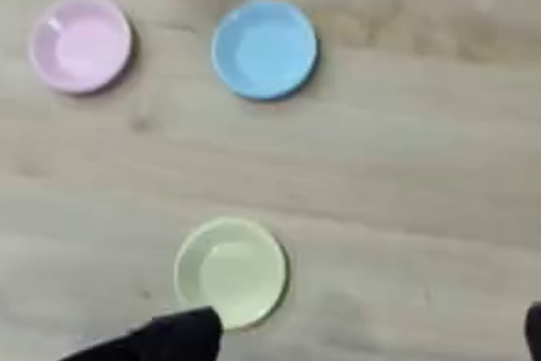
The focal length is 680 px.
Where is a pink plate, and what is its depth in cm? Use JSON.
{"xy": [80, 47], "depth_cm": 52.1}
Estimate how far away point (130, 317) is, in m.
0.48
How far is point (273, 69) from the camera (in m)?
0.51
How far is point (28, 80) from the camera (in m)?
0.52
